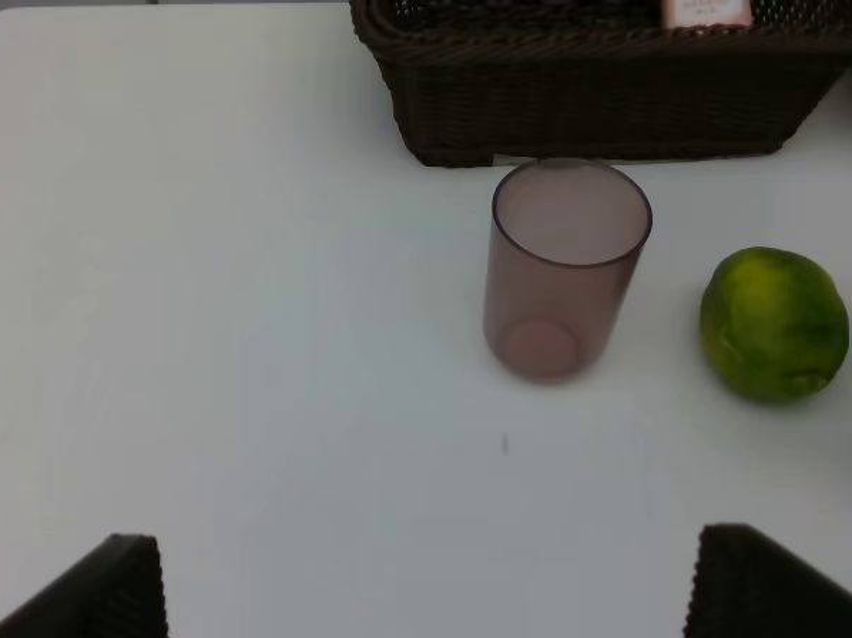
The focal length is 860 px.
Do the fingers need to come up or go down in the wrist cam's view to aim at the dark basket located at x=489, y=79?
=> Up, toward the dark basket.
Would moving the gripper 50 centimetres in its pointing direction leave it still before the green fruit?
=> no
Sideways, where's the mauve cup compared to the fingertips? (in centimetres)
=> Roughly 7.5 centimetres to the right.
